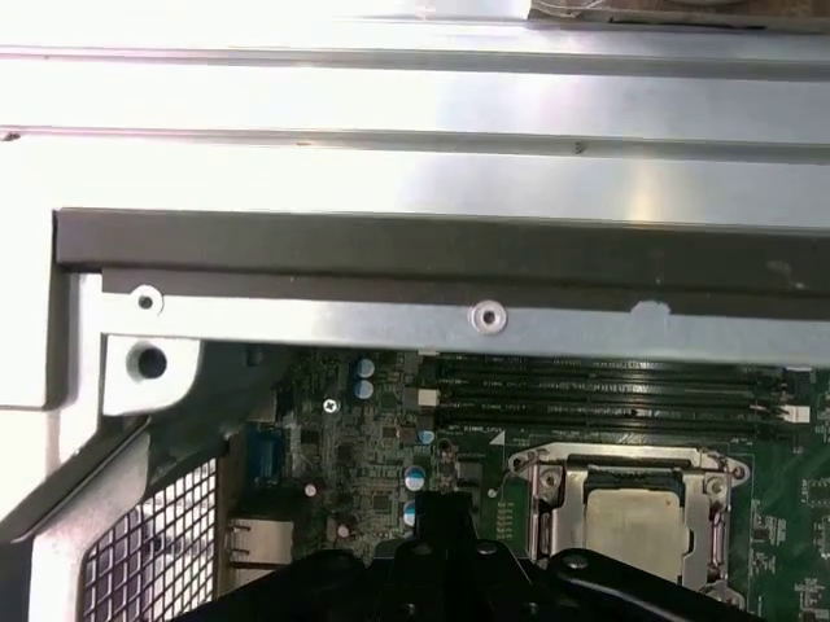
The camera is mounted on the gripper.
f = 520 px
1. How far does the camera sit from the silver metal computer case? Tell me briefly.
The z-distance from the camera to the silver metal computer case is 24.7 cm.
